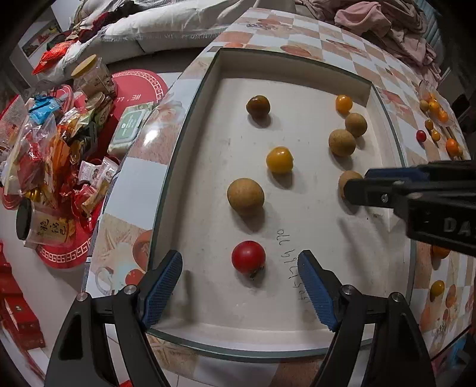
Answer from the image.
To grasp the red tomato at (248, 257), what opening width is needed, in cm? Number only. 2.3
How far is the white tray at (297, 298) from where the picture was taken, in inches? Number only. 4.8
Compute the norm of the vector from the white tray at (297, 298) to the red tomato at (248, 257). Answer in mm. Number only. 55
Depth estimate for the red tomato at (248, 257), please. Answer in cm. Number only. 11.1
